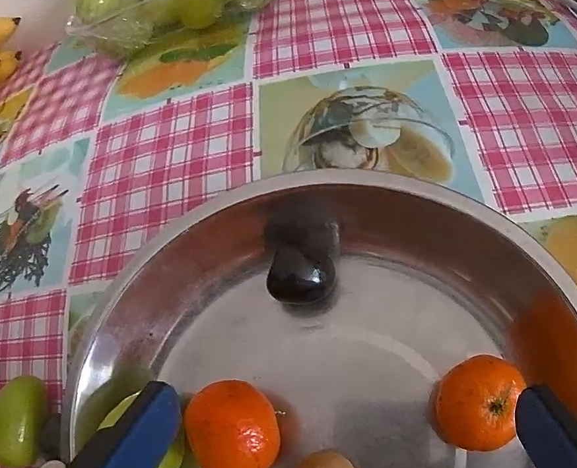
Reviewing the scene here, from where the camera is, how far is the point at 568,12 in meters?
0.238

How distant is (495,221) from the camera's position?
0.474ft

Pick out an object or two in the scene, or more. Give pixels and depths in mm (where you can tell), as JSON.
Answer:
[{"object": "steel plate", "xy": [568, 276]}, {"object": "glossy checked tablecloth", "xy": [177, 144], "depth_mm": 244}, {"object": "green fruit", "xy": [168, 467]}]

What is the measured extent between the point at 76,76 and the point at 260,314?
0.306 metres

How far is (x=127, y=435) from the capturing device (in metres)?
0.082

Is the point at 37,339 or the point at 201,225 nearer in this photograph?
the point at 201,225

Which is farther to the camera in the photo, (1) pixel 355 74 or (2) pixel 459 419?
(1) pixel 355 74

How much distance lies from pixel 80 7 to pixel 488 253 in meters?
0.350

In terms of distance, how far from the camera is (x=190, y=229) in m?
0.173

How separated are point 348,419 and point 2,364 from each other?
0.721 ft

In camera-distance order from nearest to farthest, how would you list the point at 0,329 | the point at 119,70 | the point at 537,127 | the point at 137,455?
1. the point at 137,455
2. the point at 537,127
3. the point at 0,329
4. the point at 119,70

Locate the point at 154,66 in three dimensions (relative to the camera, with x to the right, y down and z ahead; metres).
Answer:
(-0.109, -0.132, 0.291)

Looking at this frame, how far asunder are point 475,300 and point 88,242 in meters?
0.217

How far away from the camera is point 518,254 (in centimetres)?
13.9

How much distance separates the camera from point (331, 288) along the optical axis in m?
0.172

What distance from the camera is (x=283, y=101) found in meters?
0.239

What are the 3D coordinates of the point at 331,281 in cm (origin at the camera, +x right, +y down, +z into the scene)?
(1.8, 2.0, 17.0)

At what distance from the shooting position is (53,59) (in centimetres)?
36.6
